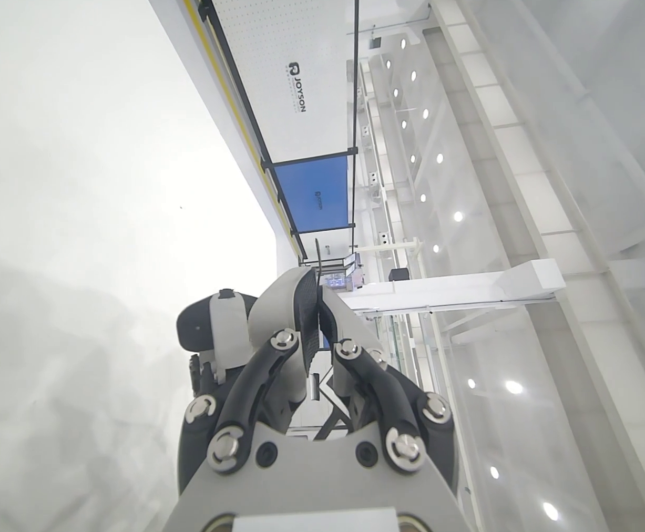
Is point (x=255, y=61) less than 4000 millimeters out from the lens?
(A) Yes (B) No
A
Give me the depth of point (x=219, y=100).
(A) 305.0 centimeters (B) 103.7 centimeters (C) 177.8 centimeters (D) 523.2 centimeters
C
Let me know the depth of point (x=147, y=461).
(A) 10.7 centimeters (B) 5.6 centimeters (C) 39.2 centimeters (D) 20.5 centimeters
D
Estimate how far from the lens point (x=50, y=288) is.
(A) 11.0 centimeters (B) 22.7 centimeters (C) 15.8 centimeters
C
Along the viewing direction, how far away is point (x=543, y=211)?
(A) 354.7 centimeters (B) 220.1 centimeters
A
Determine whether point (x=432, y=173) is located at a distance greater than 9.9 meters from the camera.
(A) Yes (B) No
B
